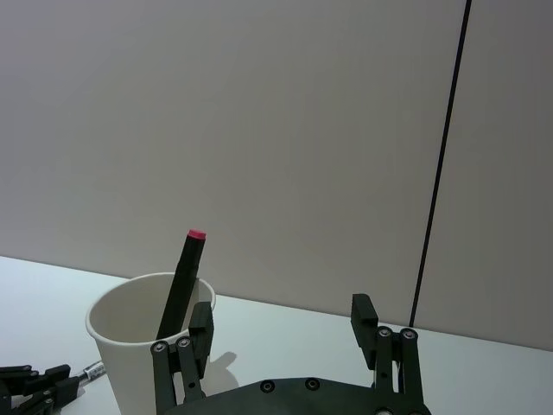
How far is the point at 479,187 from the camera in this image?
336 mm

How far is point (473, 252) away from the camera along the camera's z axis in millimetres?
358

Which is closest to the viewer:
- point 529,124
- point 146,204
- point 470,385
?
point 529,124

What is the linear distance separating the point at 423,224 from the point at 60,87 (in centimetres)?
46.6

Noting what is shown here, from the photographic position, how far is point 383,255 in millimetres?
387

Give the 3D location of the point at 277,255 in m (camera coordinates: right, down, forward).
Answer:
(0.004, 0.059, 0.424)

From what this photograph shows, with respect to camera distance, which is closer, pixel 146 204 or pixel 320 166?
pixel 320 166

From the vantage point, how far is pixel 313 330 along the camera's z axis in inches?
15.94

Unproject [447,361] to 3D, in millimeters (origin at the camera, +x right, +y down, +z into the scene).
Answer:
(186, 166, 364)

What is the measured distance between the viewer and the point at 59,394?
0.293m

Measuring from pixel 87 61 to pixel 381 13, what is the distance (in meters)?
0.335

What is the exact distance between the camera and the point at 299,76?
13.61 inches

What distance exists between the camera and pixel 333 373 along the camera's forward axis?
0.348 metres

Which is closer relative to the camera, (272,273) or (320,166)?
(320,166)

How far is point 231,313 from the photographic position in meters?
0.433

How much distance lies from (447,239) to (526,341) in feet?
0.500

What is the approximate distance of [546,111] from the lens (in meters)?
0.300

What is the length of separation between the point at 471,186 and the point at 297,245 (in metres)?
0.196

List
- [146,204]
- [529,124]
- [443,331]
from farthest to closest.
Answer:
1. [146,204]
2. [443,331]
3. [529,124]

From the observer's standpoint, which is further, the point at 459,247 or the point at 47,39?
the point at 47,39

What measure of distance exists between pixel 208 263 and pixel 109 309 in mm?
196

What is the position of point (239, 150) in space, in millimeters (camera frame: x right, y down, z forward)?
(-40, -65, 391)
